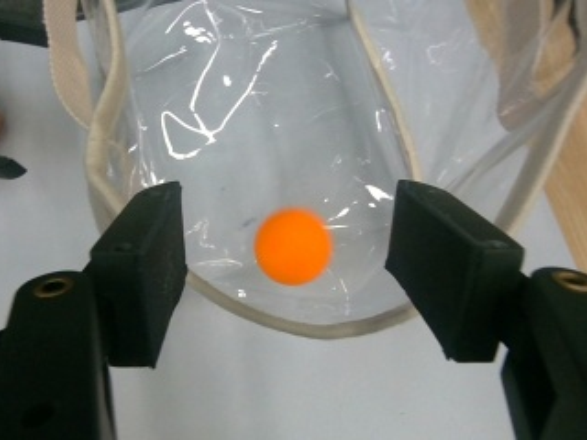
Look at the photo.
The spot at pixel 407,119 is 0 centimeters above the table.
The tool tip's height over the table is 21 centimeters.
